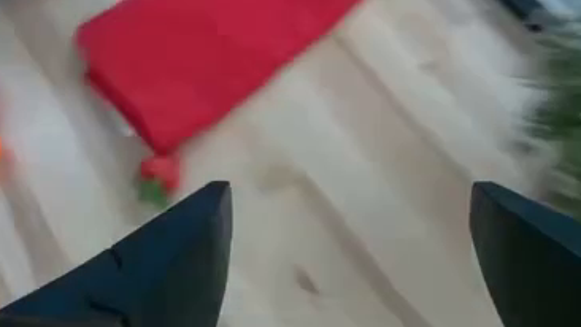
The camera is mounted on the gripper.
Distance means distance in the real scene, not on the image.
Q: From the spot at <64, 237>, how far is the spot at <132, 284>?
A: 36 centimeters.
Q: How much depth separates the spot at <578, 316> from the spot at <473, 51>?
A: 35 centimeters.
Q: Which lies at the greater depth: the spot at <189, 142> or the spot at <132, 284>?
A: The spot at <189, 142>.
